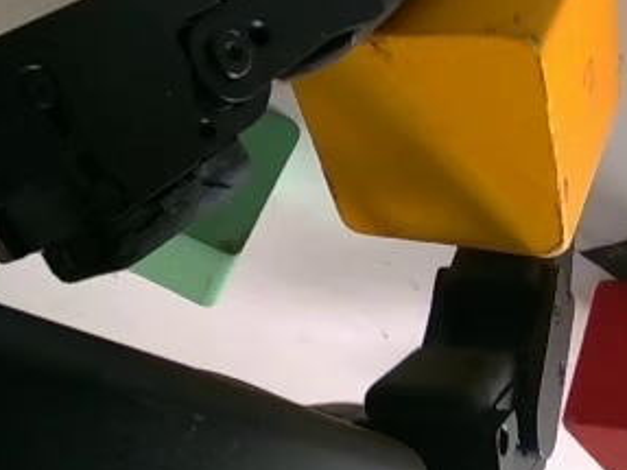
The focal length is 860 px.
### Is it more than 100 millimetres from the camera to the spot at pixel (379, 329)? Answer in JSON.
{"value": true}

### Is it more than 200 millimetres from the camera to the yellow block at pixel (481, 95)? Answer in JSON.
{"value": false}

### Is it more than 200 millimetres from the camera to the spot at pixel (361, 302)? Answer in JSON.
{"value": true}

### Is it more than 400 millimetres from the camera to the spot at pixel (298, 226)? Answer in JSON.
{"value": false}

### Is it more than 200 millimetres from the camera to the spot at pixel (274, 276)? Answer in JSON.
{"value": true}

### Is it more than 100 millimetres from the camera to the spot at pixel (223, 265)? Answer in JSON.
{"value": true}

